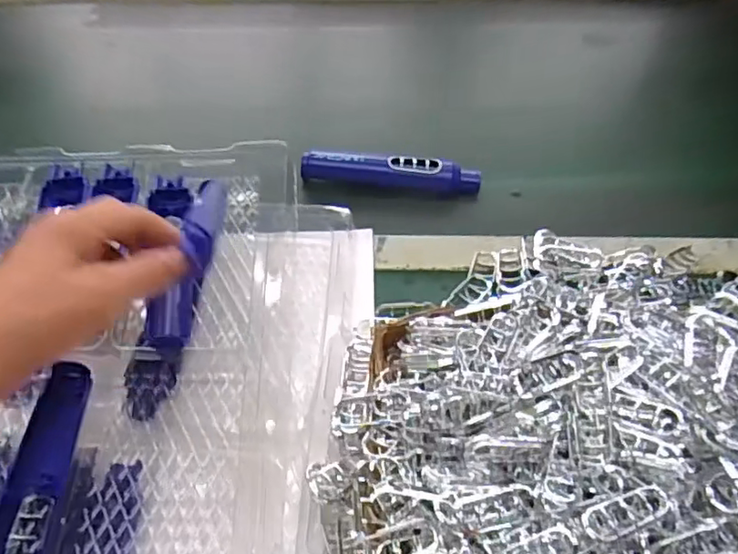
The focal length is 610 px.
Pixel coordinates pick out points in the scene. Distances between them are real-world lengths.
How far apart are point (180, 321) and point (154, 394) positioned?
0.060 m

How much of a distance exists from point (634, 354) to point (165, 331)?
33.4 cm

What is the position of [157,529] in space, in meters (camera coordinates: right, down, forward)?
(-0.135, 0.161, 0.381)

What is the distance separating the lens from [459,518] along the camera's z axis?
0.351 meters

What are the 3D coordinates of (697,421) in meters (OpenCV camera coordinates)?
(0.202, 0.089, 0.374)

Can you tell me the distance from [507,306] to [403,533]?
17.8 centimetres

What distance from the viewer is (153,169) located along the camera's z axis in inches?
20.97

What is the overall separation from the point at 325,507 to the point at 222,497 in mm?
69

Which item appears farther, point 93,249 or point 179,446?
point 179,446

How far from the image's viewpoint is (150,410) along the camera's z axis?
42.8cm

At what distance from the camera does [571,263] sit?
0.511 meters

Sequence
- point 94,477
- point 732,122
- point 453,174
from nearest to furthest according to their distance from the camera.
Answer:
1. point 94,477
2. point 453,174
3. point 732,122

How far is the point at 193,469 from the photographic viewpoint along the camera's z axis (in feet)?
1.322

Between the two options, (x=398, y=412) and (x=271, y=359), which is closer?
(x=398, y=412)

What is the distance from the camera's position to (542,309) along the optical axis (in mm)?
440

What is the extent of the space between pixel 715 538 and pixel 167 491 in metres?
0.334

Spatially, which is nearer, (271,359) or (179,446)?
(179,446)

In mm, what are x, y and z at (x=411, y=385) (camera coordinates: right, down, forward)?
(29, 75, 416)

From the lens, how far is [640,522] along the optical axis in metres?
0.348

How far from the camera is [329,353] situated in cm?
45.4

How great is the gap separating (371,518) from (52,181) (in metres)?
0.388

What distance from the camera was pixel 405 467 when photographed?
385 mm

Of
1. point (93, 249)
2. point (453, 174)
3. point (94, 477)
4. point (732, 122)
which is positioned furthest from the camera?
point (732, 122)
